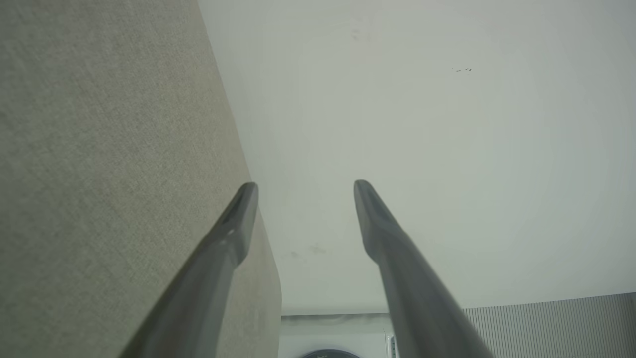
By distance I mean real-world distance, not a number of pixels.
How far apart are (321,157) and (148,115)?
52.7 centimetres

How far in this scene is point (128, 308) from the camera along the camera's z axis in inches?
6.69

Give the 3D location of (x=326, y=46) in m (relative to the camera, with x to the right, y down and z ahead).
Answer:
(0.022, -0.277, 0.540)

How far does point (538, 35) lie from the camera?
520mm

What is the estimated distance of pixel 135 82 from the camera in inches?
7.37

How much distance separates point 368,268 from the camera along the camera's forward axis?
1.020 metres

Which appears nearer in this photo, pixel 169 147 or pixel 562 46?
pixel 169 147

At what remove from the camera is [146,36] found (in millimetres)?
202

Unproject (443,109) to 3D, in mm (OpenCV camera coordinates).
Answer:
(328, -160, 624)

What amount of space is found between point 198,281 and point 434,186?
32.02 inches

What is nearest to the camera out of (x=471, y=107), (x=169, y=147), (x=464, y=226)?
(x=169, y=147)

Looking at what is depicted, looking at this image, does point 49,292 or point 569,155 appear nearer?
point 49,292

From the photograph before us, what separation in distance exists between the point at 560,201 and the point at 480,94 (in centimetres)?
56.5

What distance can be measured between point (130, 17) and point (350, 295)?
4.026 feet

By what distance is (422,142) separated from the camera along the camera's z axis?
682 mm

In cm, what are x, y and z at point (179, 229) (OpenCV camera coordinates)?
(-13.0, 5.6, 22.8)

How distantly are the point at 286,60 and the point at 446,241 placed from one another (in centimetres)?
85.3

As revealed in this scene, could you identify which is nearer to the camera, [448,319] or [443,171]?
[448,319]

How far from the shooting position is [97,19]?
0.156m

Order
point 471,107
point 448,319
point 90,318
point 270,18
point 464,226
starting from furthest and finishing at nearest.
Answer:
point 464,226 → point 471,107 → point 270,18 → point 90,318 → point 448,319

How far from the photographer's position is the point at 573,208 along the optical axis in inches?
31.48

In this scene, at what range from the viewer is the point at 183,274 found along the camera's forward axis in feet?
0.219

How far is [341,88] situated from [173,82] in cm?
42.5
